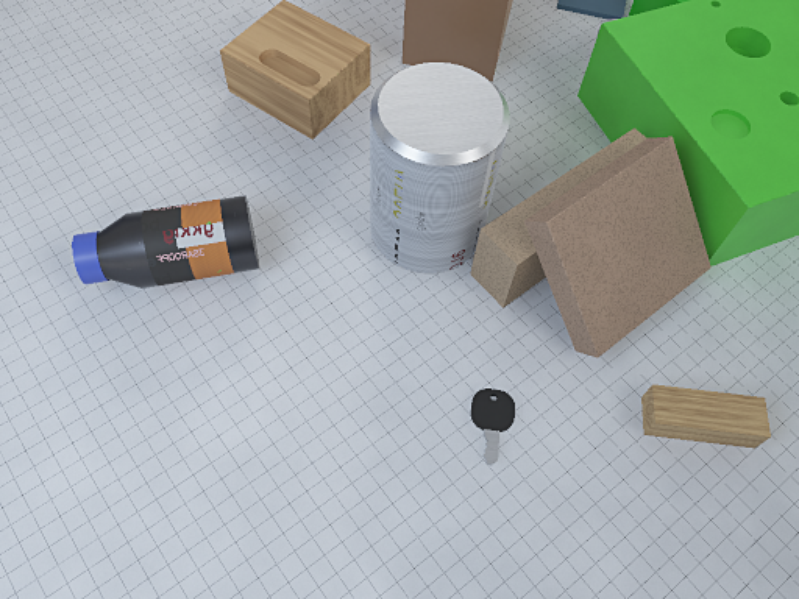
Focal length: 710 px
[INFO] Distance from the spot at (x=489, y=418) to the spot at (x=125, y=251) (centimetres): 22.6
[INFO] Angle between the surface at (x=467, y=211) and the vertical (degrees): 0
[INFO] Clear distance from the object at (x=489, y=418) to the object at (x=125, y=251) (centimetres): 14.9
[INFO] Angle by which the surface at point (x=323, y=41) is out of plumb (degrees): 90
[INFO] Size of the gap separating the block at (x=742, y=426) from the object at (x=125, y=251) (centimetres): 23.7
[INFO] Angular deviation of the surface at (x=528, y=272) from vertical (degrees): 0
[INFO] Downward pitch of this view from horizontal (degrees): 60
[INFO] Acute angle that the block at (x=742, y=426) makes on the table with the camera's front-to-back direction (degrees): 87
